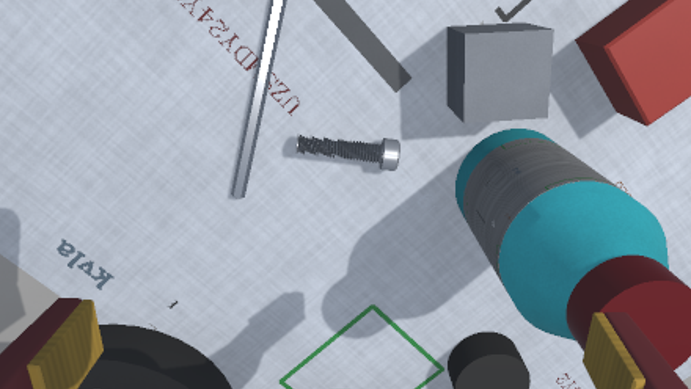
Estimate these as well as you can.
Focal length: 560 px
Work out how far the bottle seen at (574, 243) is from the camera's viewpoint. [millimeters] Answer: Approx. 146 mm.
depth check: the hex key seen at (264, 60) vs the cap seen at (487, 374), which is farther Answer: The cap.
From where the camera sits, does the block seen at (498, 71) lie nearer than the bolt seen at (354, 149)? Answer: Yes.
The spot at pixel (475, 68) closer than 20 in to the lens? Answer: Yes.
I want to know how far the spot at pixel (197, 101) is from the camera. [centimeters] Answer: Approx. 21.4 cm.
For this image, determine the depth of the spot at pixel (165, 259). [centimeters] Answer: Approx. 23.7 cm.
